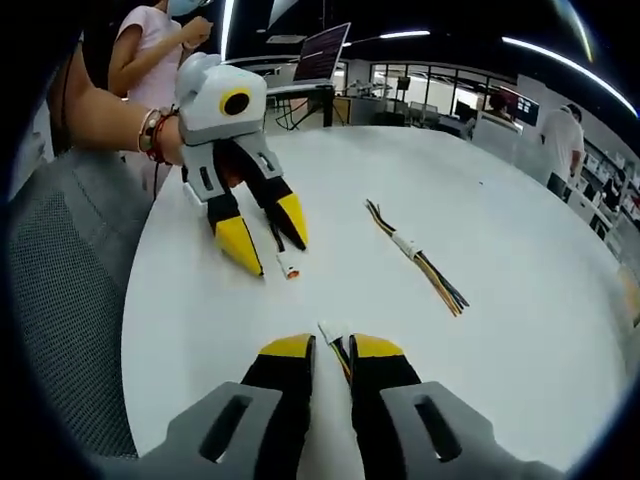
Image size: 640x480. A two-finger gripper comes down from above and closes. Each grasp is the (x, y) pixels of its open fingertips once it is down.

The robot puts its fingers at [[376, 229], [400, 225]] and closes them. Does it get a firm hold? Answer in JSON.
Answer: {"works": false, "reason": "slips"}

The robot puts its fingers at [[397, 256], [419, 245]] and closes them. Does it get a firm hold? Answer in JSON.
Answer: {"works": true}

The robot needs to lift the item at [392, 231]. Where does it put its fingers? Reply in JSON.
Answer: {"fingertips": [[396, 256], [420, 245]]}

